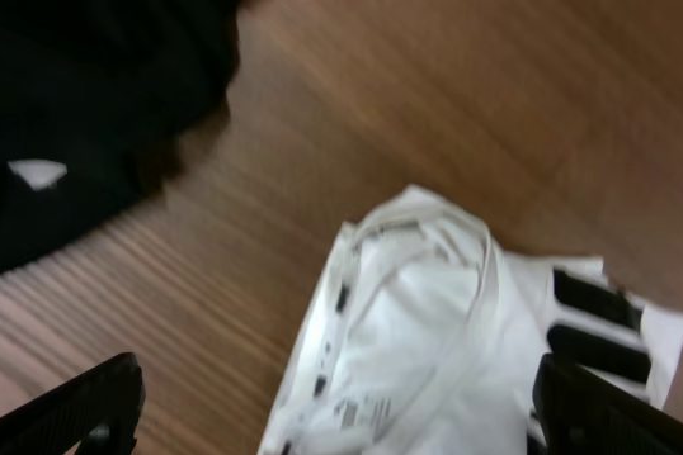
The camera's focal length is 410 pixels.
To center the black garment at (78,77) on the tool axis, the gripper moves 11cm left and 5cm up.
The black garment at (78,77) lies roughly 16cm from the fingertips.
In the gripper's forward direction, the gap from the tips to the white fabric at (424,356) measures 9cm.
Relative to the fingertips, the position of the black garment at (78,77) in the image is higher.
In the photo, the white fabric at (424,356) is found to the right of the gripper.
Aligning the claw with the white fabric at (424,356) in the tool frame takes 4cm right and 8cm down.
